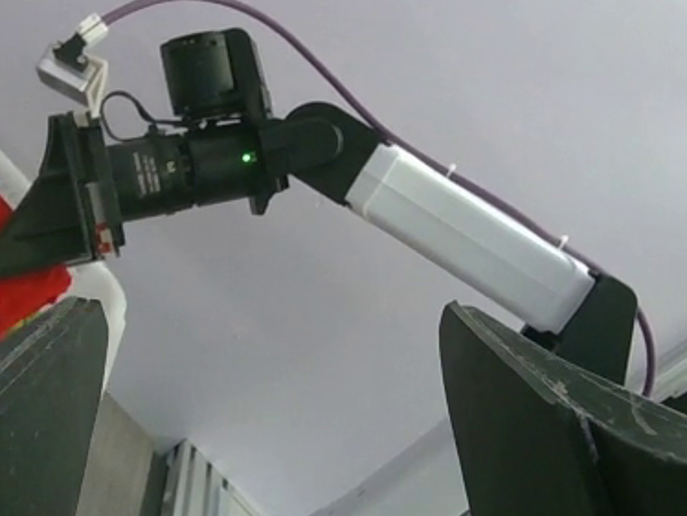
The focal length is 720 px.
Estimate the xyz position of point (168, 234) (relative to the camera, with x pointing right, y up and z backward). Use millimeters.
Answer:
(-194, 26, -787)

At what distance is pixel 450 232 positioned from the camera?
0.503 meters

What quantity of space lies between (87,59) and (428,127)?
0.402 meters

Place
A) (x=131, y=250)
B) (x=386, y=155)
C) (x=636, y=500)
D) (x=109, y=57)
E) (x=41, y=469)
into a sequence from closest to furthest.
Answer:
(x=636, y=500) < (x=41, y=469) < (x=386, y=155) < (x=109, y=57) < (x=131, y=250)

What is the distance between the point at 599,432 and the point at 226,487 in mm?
863

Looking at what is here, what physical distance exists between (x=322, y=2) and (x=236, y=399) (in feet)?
1.518

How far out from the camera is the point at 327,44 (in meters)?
0.745

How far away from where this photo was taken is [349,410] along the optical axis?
88.4 centimetres

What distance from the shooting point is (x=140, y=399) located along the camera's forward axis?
84.6cm

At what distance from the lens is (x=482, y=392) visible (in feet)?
0.398

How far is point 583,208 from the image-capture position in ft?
2.740

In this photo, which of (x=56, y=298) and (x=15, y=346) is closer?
(x=15, y=346)

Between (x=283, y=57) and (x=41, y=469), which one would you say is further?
(x=283, y=57)

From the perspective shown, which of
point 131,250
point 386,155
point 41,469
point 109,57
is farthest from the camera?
point 131,250

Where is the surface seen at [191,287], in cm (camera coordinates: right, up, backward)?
(-17.2, -3.3, -81.0)

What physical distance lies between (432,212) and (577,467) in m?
0.420

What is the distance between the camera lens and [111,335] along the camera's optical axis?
621mm

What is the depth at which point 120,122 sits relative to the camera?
0.748 metres

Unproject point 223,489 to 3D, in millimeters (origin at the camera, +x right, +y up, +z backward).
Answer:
(-146, -278, -870)

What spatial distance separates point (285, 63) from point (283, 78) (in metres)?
0.015

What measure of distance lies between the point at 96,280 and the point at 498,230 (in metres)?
0.392

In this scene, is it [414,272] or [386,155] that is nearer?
[386,155]

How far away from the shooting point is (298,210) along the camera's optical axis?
79.6 cm
